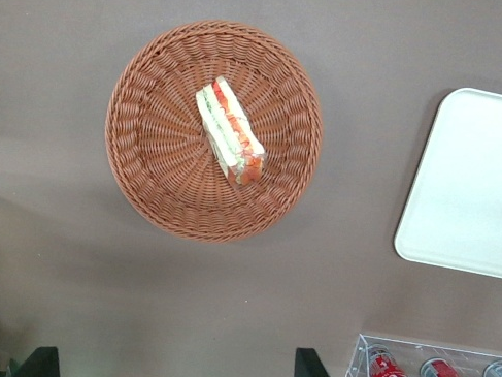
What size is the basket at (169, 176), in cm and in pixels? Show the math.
Actual size ≈ 29.4 cm
Edge pixels: (136, 208), (290, 54)
Apparent size = √((290 − 136)² + (208 − 54)²) = 218 px
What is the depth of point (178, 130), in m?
0.584
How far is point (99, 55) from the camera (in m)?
0.566
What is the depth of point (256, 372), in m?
0.708
